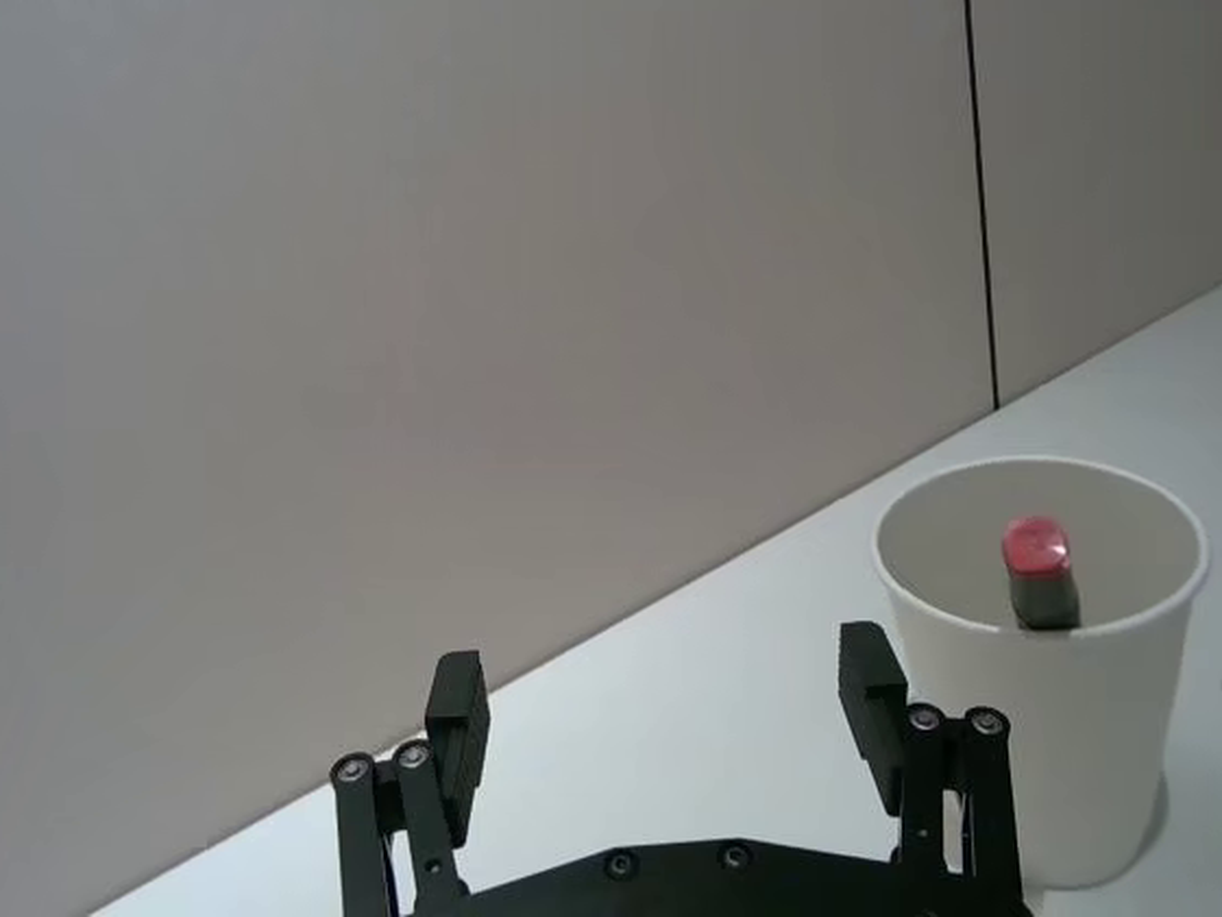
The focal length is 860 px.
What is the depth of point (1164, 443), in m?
0.467
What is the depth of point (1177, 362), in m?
0.542
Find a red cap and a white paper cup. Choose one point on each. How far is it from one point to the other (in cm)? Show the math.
Red cap: pixel (1033, 541), depth ≈ 18.7 cm
White paper cup: pixel (1088, 693), depth ≈ 21.4 cm
Difference in the image plane ≈ 5.1 cm
Depth difference = 21.4 − 18.7 = 2.7 cm
Total distance = √(difference in the image plane² + depth difference²) = √(5.1² + 2.7²) = 5.8 cm
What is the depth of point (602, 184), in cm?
36.9
